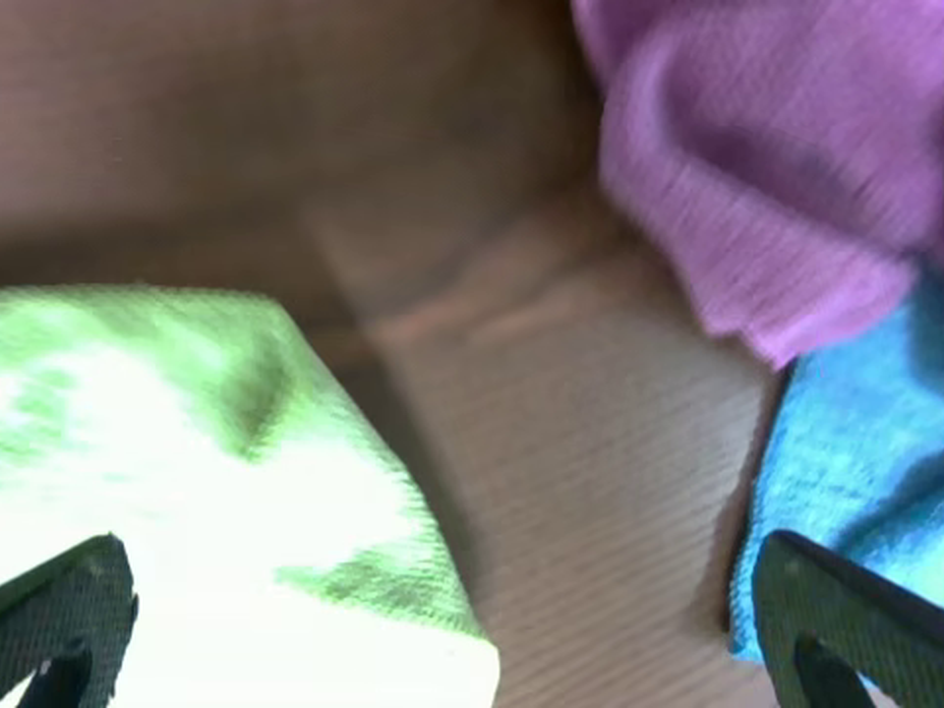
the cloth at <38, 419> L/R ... Left
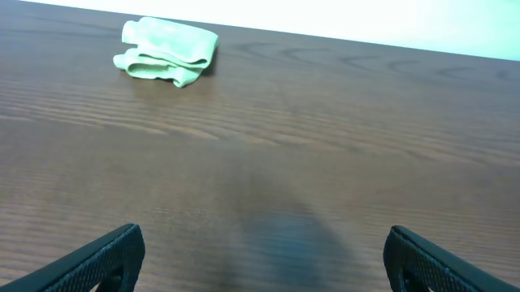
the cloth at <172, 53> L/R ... Left
